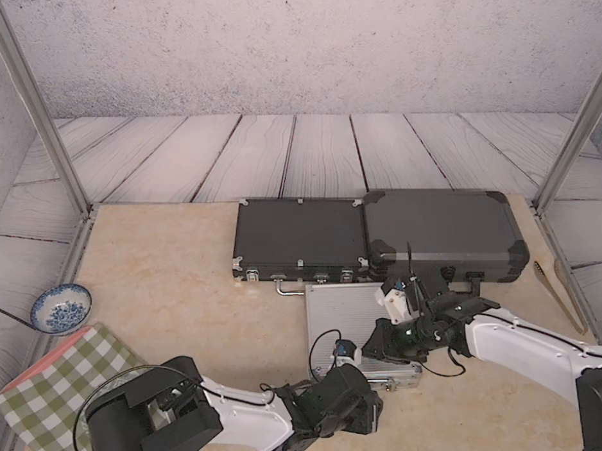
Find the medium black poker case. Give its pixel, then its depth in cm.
(290, 243), 107.8 cm
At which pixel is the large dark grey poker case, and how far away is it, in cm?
(429, 230), 109.3 cm
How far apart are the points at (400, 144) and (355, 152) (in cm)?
10.7
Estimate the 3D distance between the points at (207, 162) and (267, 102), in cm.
22.3
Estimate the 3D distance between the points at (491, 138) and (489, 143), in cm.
1.5
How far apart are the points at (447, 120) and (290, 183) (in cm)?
39.6
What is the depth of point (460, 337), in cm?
65.5
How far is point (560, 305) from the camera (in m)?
1.029
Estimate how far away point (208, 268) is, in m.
1.105
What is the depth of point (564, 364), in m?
0.508
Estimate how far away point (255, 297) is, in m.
1.051
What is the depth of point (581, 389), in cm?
47.7
